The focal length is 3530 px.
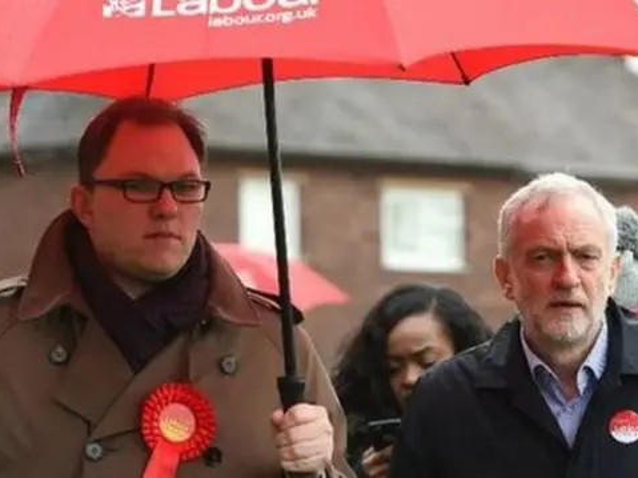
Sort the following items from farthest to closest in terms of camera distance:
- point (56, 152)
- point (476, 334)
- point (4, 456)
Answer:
point (56, 152) > point (476, 334) > point (4, 456)

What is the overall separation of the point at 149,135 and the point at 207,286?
391 millimetres

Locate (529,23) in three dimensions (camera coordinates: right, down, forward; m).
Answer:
(0.45, -0.46, 7.46)

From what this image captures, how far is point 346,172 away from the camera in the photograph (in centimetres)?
6056

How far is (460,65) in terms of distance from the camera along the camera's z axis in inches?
379

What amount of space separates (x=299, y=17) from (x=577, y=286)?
3.90 ft

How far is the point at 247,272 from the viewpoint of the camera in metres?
19.5

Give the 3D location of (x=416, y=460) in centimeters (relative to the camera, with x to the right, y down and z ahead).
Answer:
(23, 53, 841)

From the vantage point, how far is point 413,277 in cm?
6203

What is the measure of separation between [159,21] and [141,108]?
1.08 m

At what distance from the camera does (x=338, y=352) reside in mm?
11336

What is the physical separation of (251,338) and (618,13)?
130 centimetres

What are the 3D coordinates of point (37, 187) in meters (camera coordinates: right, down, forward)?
(-4.51, -0.83, 56.63)

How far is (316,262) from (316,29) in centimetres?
5149

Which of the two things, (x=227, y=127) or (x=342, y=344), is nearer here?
(x=342, y=344)

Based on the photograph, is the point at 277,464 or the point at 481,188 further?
the point at 481,188

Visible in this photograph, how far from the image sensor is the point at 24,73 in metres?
7.35

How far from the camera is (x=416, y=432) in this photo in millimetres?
8468

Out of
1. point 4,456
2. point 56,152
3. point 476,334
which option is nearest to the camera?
point 4,456

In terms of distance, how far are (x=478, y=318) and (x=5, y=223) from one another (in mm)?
47210

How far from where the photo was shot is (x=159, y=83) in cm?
994

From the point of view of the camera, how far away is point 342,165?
60.2 metres

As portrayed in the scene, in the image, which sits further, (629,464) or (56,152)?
(56,152)
